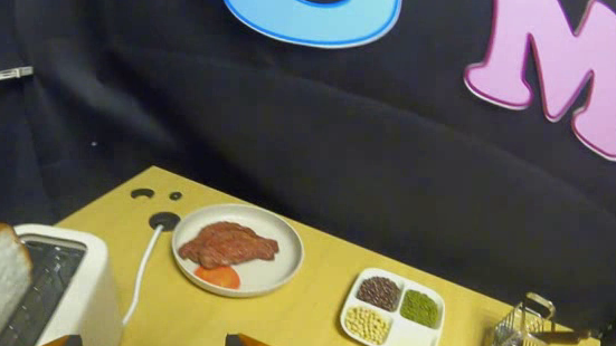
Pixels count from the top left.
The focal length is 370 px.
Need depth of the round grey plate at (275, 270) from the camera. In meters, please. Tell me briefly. It's about 0.524 meters away.
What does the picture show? A light wooden table in front of a dark backdrop holds a toaster with bread, a plate of what looks like meat with a red slice, a divided dish of beans, and a small wire basket.
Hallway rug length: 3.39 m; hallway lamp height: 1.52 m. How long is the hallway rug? 3.39 m
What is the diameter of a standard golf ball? About 43 mm
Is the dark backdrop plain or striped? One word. Plain
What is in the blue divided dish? The divided dish is white, not blue, and it holds what look like beans in different colours.
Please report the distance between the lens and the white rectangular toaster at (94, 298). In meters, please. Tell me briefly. Estimated at 0.242 meters.
